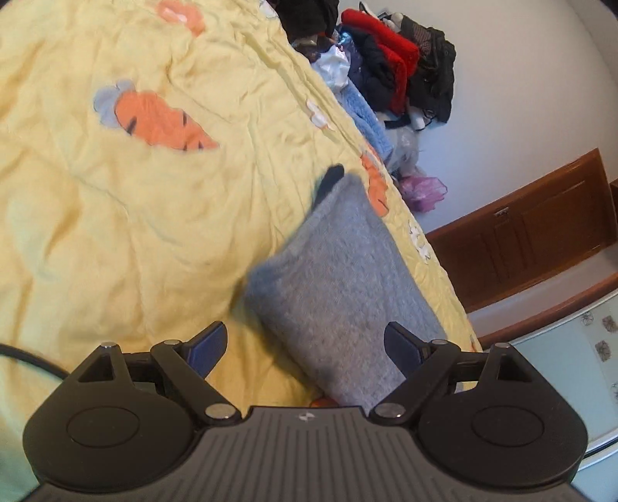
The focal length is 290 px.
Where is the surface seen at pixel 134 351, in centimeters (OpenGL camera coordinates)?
(-7.3, -4.0, -10.3)

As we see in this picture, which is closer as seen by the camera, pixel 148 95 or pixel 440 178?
pixel 148 95

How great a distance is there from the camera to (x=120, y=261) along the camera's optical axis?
11.1 centimetres

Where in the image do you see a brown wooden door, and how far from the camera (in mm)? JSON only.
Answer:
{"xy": [541, 224], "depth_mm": 1801}

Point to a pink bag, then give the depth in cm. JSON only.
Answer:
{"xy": [423, 190], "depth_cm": 185.3}

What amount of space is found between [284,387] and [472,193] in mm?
2340

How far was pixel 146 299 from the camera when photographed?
116 millimetres

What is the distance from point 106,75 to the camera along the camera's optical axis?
4.99 inches

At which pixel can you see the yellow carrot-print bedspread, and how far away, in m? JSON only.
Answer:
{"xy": [135, 231], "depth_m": 0.123}

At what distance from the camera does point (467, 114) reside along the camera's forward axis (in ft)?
5.708

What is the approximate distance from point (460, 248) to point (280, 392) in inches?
94.63

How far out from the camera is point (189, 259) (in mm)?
143

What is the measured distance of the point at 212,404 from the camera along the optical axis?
0.062 metres

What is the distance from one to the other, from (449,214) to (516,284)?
94.7 centimetres

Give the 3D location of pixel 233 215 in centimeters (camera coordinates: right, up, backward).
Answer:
(-4.5, 2.6, -17.7)

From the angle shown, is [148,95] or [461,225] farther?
[461,225]

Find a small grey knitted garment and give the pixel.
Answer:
(340, 278)

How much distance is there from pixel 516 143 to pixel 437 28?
42.01 inches

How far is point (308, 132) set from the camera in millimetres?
330

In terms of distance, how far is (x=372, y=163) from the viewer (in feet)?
1.669

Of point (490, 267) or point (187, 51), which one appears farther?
point (490, 267)
